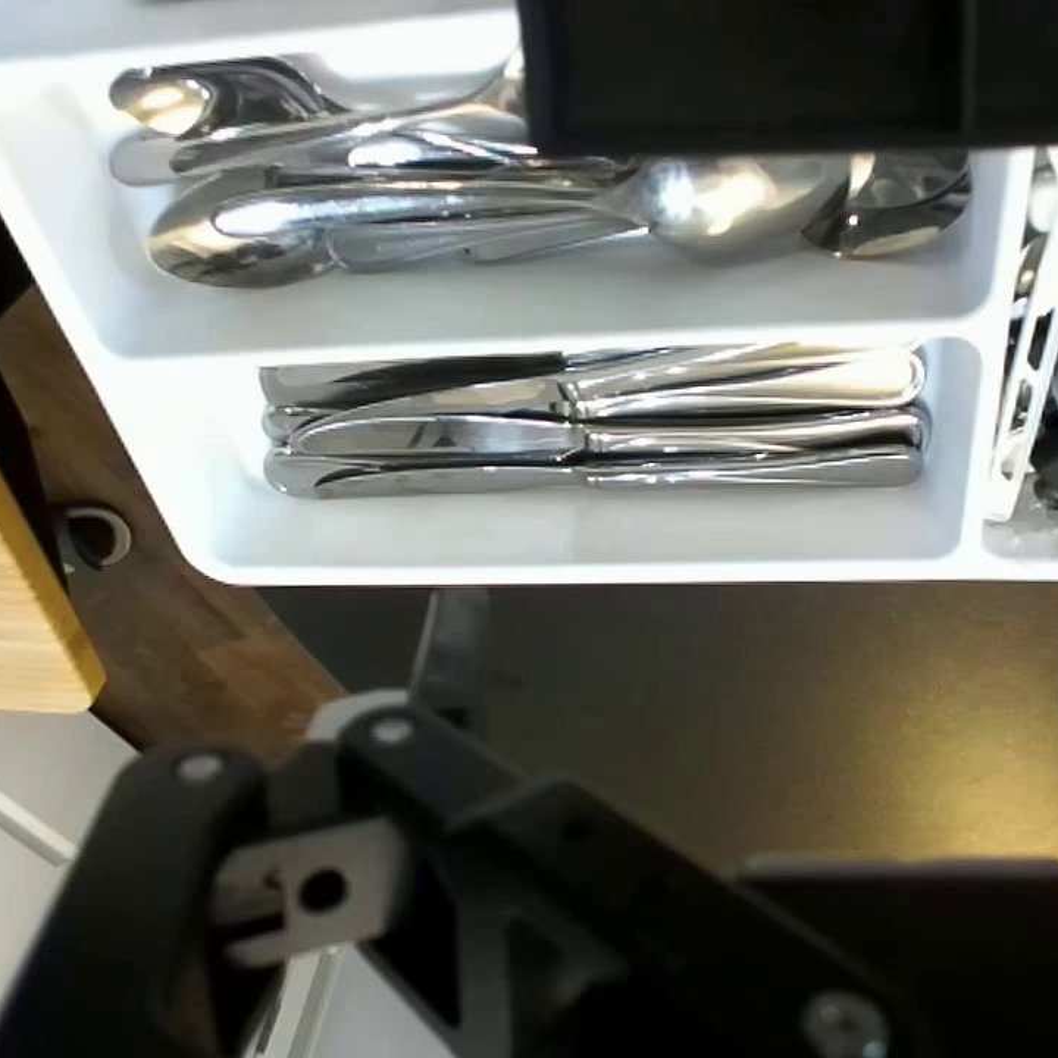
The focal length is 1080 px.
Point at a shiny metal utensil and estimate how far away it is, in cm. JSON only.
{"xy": [877, 465], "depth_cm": 37.1}
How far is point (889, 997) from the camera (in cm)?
7.1
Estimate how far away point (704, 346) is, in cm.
31.5
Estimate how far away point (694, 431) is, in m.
0.373
